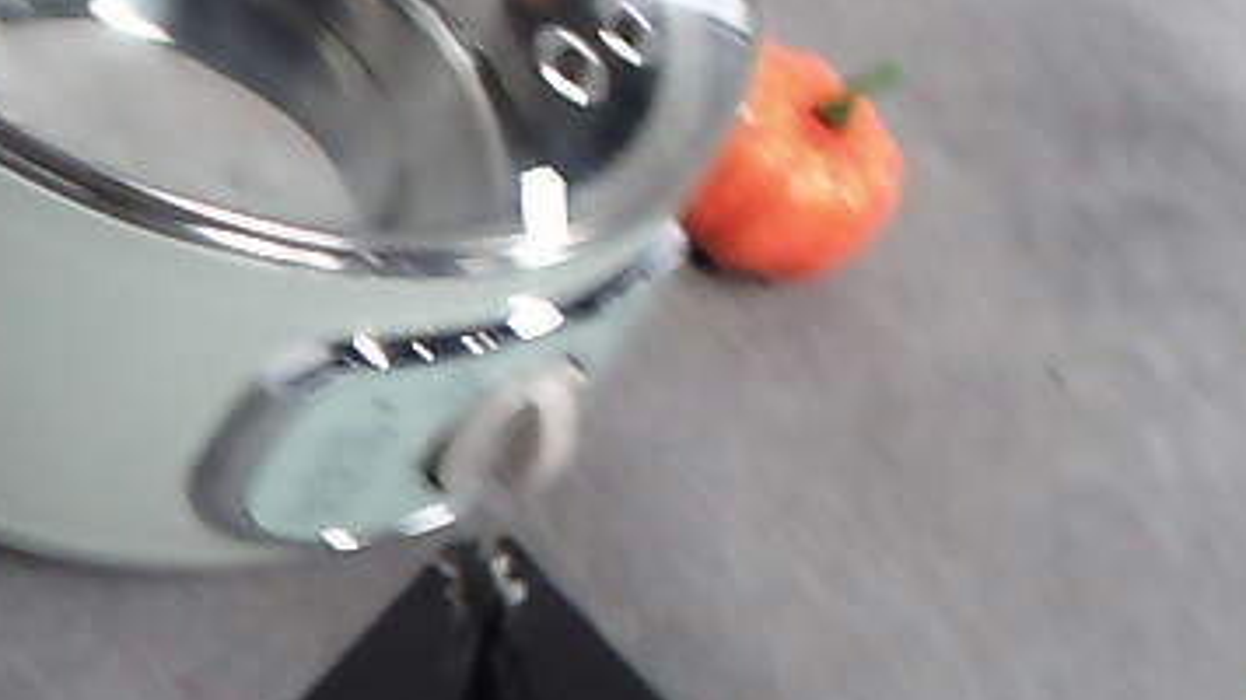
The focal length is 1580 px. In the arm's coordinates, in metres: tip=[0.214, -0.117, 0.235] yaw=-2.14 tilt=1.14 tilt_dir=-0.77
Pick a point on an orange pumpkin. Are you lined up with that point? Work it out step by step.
Orange pumpkin: pixel (799, 190)
Going straight down, the gripper lands: below the picture
Error right in the picture ≈ 0.189 m
Error up in the picture ≈ 0.293 m
Picture right, in the arm's axes = (cos(yaw), sin(yaw)) = (cos(-2.14), sin(-2.14)) = (-0.539, -0.842)
Picture up, in the arm's axes = (-sin(yaw), cos(yaw)) = (0.842, -0.539)
Move = error right × picture right + error up × picture up = 0.189 × (-0.539, -0.842) + 0.293 × (0.842, -0.539) = (0.145, -0.317) m
Goal = tip + move = (0.214, -0.117) + (0.145, -0.317) = (0.359, -0.434) m
Length of the move = √(0.145² + (-0.317)²) = 0.349 m
Lined up (within 0.02 m)? 0.349 ≥ 0.02, so no
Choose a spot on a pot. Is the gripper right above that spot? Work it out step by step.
Pot: pixel (169, 68)
Going straight down, the gripper lands: below the picture
Error right in the picture ≈ -0.012 m
Error up in the picture ≈ 0.291 m
Picture right, in the arm's axes = (cos(yaw), sin(yaw)) = (cos(-2.14), sin(-2.14)) = (-0.539, -0.842)
Picture up, in the arm's axes = (-sin(yaw), cos(yaw)) = (0.842, -0.539)
Move = error right × picture right + error up × picture up = -0.012 × (-0.539, -0.842) + 0.291 × (0.842, -0.539) = (0.251, -0.147) m
Goal = tip + move = (0.214, -0.117) + (0.251, -0.147) = (0.465, -0.264) m
Length of the move = √(0.251² + (-0.147)²) = 0.291 m
Lined up (within 0.02 m)? 0.291 ≥ 0.02, so no
